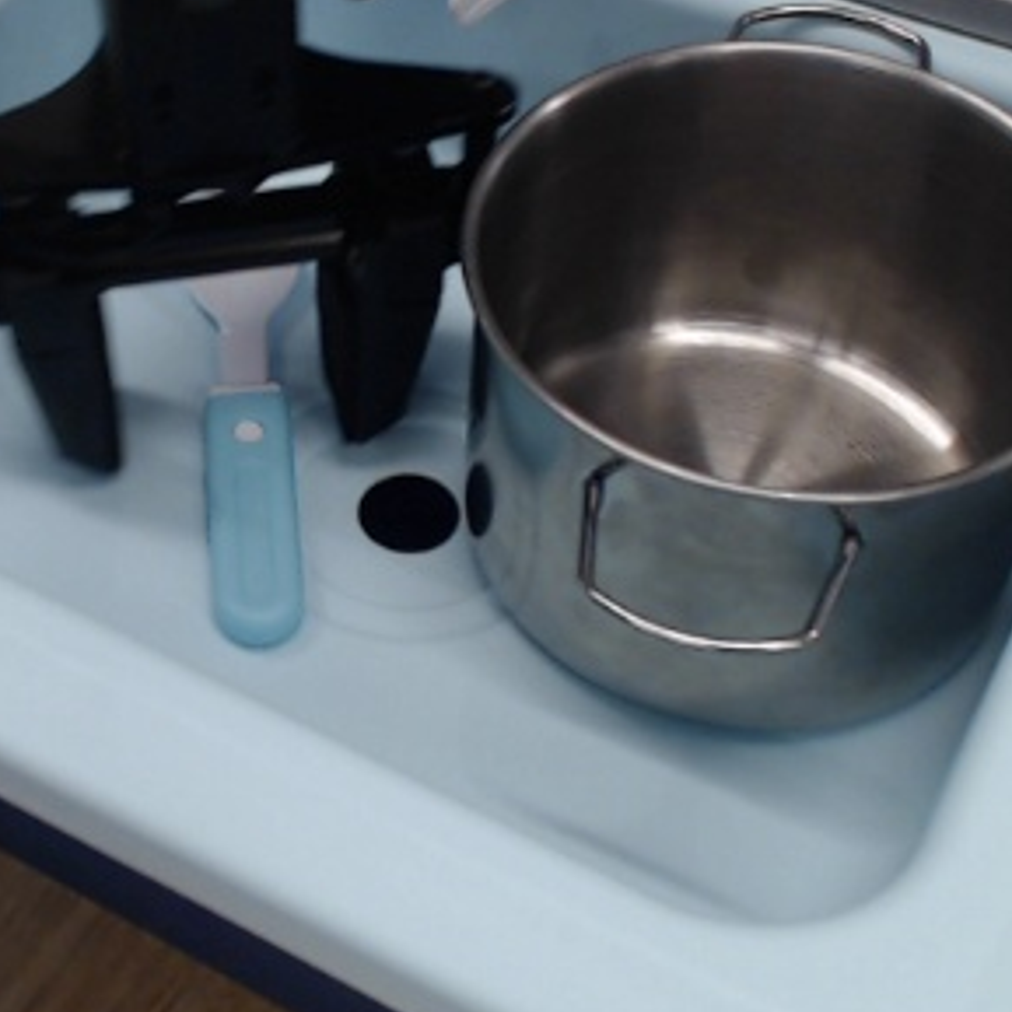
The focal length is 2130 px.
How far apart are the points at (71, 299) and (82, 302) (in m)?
0.002
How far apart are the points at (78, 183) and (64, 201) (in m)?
0.025
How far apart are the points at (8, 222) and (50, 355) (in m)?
0.024
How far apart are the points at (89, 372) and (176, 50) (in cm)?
6.4
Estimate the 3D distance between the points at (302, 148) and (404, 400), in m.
0.058
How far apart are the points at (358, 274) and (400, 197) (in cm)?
1.8
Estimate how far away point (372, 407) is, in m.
0.382
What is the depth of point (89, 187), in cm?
34.6
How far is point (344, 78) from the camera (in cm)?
36.1
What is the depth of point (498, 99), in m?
0.354
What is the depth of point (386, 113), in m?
0.353
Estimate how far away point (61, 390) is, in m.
0.367
